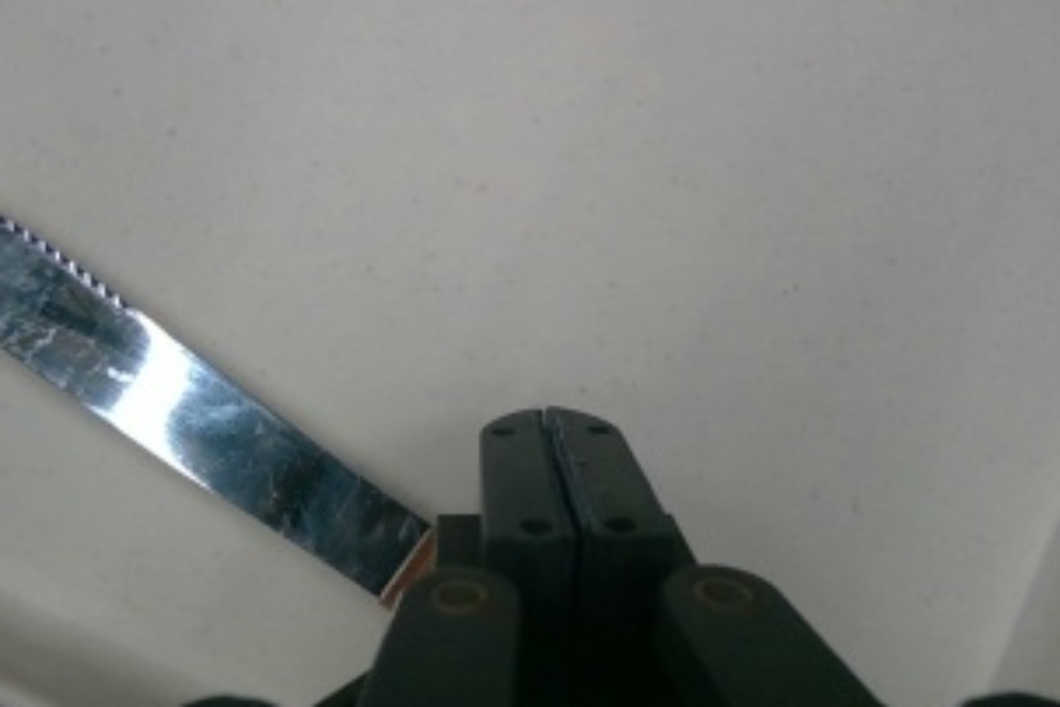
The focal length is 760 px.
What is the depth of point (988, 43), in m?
0.13
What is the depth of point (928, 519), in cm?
12.6
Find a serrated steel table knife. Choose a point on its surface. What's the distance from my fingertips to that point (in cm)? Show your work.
Where the fingertips would meet: pixel (552, 463), depth ≈ 11.2 cm
Serrated steel table knife: pixel (99, 351), depth ≈ 10.9 cm
Ahead = object depth − fingertip depth = 10.9 − 11.2 = -0.3 cm
Right of the fingertips ≈ -6.5 cm
Down from the fingertips ≈ -1.6 cm
Straight-line distance = √(ahead² + right² + down²) = √((-0.3)² + (-6.5)² + (-1.6)²) = 6.7 cm
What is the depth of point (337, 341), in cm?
11.4
